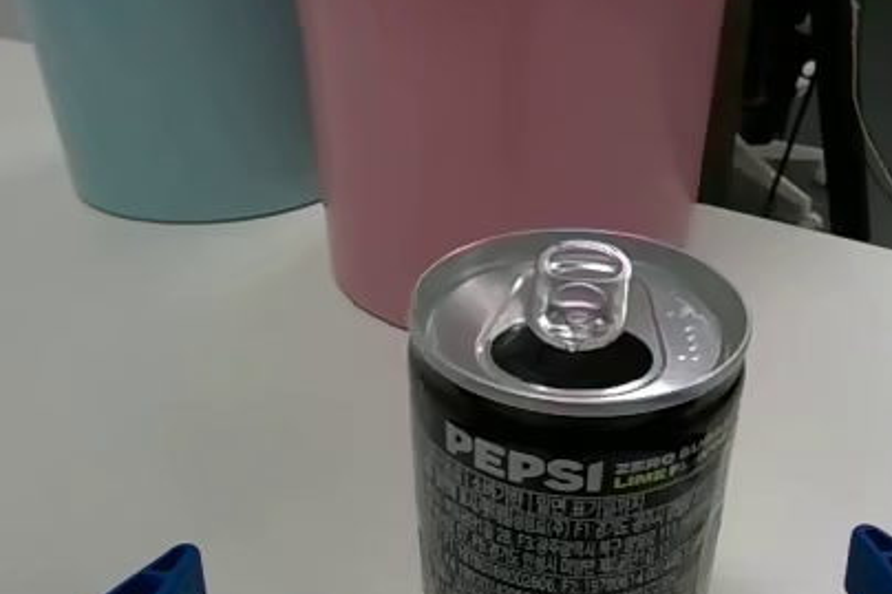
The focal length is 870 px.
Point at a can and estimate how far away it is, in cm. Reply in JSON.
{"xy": [575, 531], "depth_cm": 12.2}
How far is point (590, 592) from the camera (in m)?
0.13
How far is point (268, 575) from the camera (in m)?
0.22
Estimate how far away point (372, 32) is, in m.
0.26
